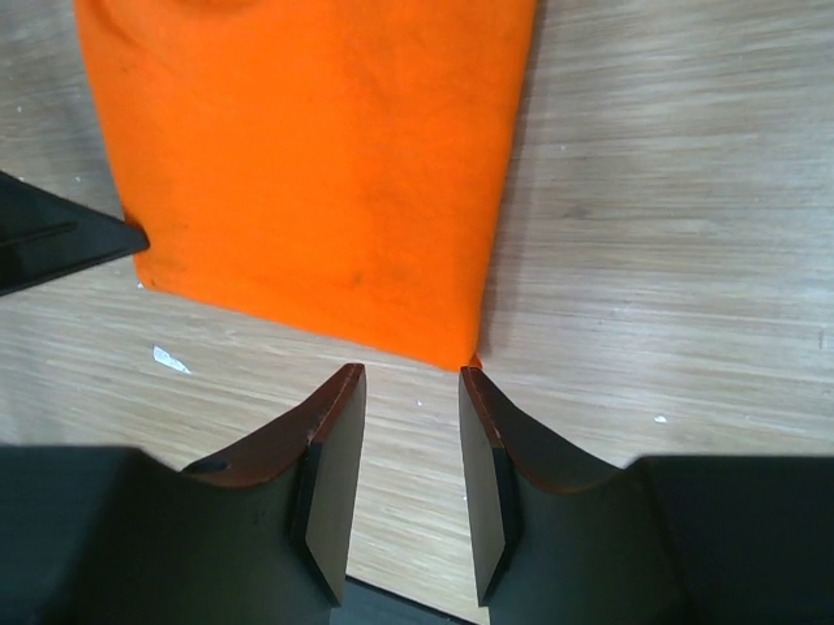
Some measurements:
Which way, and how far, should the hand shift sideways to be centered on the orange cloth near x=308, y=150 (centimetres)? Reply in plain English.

The side offset from the fingertips to the orange cloth works out to 4.6 cm left.

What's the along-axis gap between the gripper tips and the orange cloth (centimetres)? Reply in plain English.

The gripper's remaining advance to be level with the orange cloth is 11.5 cm.

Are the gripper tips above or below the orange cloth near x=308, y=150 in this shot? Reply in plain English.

In the shot, the gripper tips are below the orange cloth near x=308, y=150.

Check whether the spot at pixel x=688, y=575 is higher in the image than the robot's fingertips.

No.

